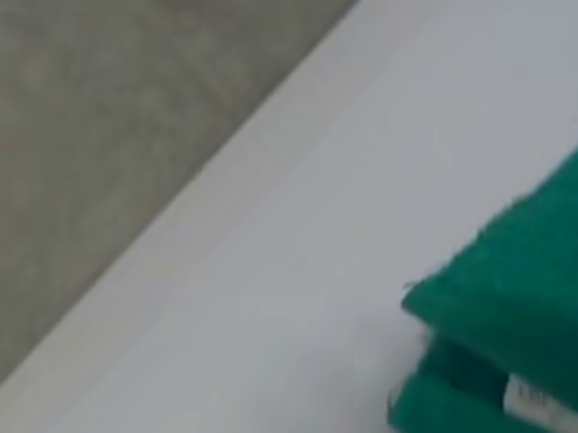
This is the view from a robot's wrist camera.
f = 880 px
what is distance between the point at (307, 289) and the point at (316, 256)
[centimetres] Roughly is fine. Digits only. 2
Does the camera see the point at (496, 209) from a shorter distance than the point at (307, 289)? yes
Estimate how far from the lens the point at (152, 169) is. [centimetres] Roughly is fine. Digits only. 68
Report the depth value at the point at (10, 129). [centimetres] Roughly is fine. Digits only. 64
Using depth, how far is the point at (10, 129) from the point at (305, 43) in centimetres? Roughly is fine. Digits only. 24
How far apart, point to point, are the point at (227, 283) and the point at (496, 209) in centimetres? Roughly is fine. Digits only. 18
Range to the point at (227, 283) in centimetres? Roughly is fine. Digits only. 47
